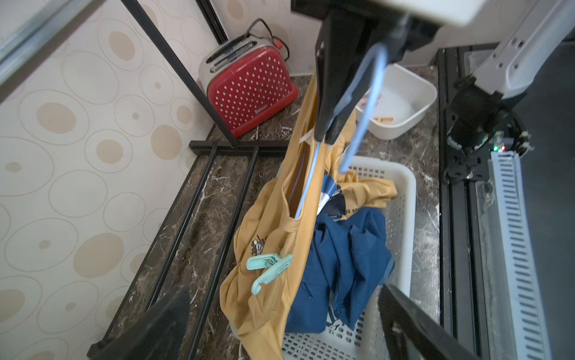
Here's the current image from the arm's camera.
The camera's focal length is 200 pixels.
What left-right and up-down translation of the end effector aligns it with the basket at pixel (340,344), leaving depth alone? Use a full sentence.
Aligning the claw with the basket at pixel (340,344) in the gripper frame takes 9.8cm right and 32.0cm down.
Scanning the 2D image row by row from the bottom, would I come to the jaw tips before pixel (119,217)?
Yes.
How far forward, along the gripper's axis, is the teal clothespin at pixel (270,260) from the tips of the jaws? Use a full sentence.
The along-axis distance from the fingertips to the teal clothespin at pixel (270,260) works out to 9.9cm.
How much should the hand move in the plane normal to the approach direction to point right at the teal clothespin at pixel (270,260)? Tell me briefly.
Move 1.6cm left and 8.7cm down.
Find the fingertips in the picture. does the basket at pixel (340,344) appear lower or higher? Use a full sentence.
In the picture, the basket at pixel (340,344) appears lower than the fingertips.
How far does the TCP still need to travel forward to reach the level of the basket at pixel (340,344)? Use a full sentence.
The remaining forward travel before the fingers are even with the basket at pixel (340,344) is 13.4cm.
